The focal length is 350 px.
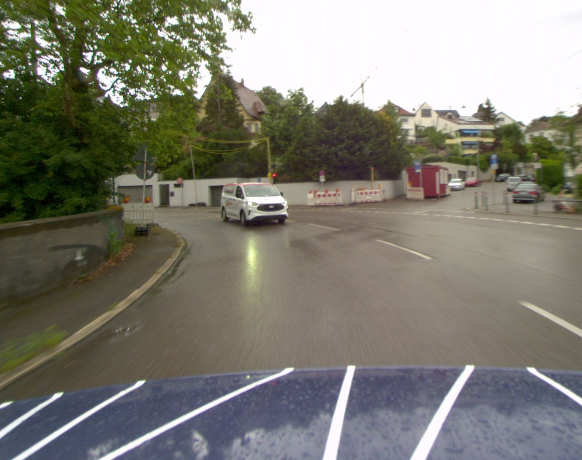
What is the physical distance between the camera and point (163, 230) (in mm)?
16146

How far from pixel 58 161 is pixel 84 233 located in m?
6.07

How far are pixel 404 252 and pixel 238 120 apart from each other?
122ft

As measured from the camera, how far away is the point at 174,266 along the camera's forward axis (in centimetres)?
905

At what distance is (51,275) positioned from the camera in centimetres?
625

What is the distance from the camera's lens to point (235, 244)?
11995 millimetres

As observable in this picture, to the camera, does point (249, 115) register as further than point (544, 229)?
Yes

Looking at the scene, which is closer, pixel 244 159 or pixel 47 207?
pixel 47 207

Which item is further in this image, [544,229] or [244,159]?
[244,159]

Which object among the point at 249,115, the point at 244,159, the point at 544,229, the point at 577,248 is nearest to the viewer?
the point at 577,248

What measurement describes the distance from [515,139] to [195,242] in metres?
81.1

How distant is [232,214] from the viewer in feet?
57.6

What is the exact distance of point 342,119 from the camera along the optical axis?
28656 mm

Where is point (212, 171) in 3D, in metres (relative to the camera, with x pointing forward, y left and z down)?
(36.35, 7.38, -5.93)

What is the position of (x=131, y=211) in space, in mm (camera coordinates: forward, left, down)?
(17755, 7105, -977)

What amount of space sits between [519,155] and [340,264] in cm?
8231

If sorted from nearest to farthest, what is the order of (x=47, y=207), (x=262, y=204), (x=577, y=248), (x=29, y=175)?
(x=577, y=248) < (x=29, y=175) < (x=47, y=207) < (x=262, y=204)

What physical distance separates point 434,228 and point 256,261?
21.8 ft

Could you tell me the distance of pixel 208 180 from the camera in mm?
36433

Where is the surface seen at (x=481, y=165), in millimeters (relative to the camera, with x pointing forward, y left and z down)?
(58839, -35328, -11602)

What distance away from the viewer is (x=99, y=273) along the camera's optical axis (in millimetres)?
8014

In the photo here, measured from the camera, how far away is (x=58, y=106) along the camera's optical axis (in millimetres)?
13985

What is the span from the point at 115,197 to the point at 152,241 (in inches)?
110
